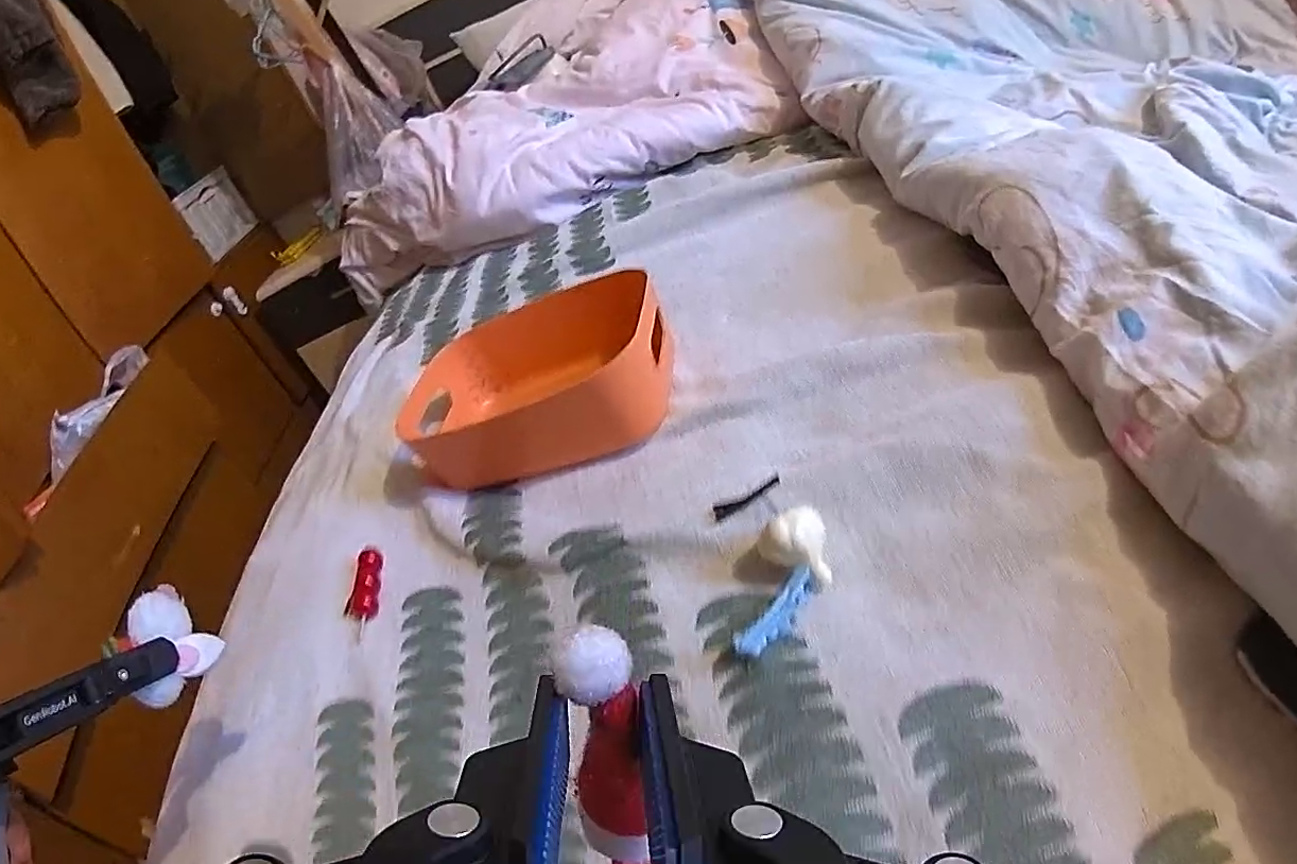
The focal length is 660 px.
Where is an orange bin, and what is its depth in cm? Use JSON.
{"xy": [548, 403], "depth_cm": 39.1}
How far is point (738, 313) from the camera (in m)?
0.491
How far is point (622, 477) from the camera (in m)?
0.413
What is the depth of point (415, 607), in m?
0.421
